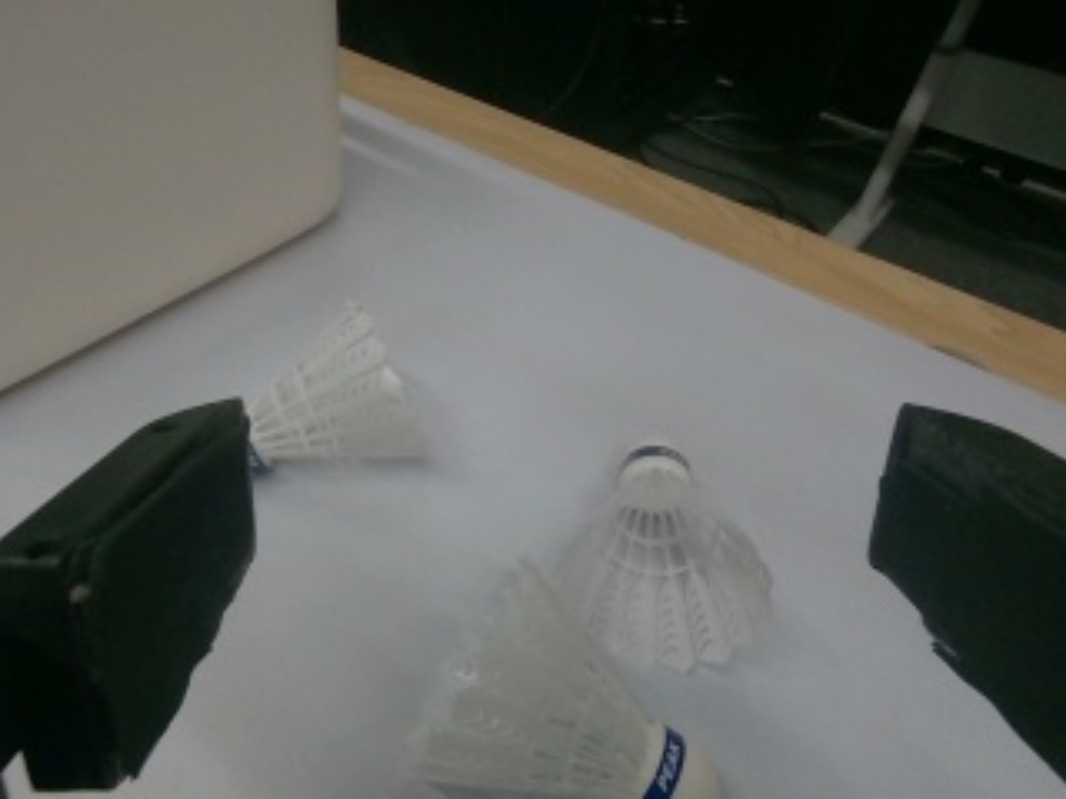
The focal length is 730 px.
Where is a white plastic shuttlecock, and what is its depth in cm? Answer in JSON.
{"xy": [664, 574], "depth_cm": 24.8}
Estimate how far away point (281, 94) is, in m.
0.309
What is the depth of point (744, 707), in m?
0.226
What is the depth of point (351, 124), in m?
0.471
